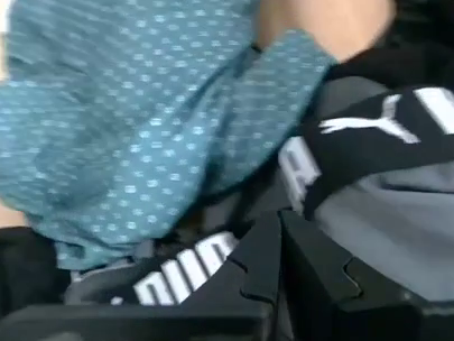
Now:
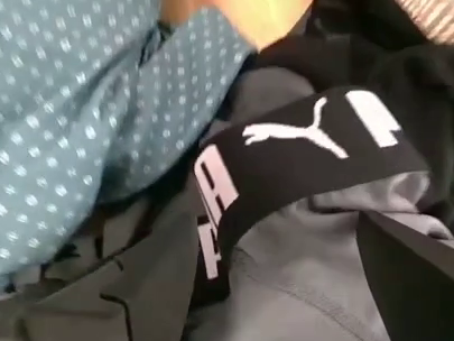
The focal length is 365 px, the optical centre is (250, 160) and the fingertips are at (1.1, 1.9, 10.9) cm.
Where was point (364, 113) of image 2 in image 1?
[433, 106]
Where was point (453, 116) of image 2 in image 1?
out of view
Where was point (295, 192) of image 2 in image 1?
[365, 169]
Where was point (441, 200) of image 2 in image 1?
out of view
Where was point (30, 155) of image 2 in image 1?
[153, 148]
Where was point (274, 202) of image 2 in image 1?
[347, 177]
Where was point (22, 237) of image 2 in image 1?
[144, 213]
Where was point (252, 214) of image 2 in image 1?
[328, 187]
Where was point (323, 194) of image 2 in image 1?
[392, 172]
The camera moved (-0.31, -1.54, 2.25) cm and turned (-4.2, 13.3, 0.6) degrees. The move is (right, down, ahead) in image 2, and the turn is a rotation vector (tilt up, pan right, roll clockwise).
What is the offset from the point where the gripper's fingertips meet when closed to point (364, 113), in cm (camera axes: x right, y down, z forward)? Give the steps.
Match in image 1: (433, 106)
Lens distortion: small
Without the rotation = (433, 106) rotated by (4.2, -13.3, -0.6) degrees = (337, 82)
Disparity in y = 82 - 113 = -31 px
Pixels from centre = 82 - 160 = -78 px
Depth = (focal length * move down - pixels from centre * move ahead) / disparity = (365 * (-1.54) - (-78) * 2.25) / (-31) = (-562.1 - (-175.5)) / (-31) = -386.6 / (-31) = 12.5 cm
Right of the camera = (x - centre x) * depth / focal length = (364 - 250) * 12.5 / 365 = 3.9 cm
Down from the camera = (y - centre y) * depth / focal length = (113 - 160) * 12.5 / 365 = -1.6 cm
Offset = (right, down, depth) - fingertips = (3.9, -1.6, 12.5) - (1.1, 1.9, 10.9) = (2.8, -3.5, 1.6) cm
Is that point where the fingertips would close? no
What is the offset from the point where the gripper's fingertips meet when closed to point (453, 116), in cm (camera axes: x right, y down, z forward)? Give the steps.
Match in image 1: out of view, so can't triangulate
Depth: about 14.5 cm
Right of the camera = (x - centre x) * depth / focal length = (453 - 250) * 14.5 / 365 = 8.1 cm
Down from the camera = (y - centre y) * depth / focal length = (116 - 160) * 14.5 / 365 = -1.7 cm
Offset = (right, down, depth) - fingertips = (8.1, -1.7, 14.5) - (1.1, 1.9, 10.9) = (7.0, -3.6, 3.6) cm
Is that point where the fingertips would close? no
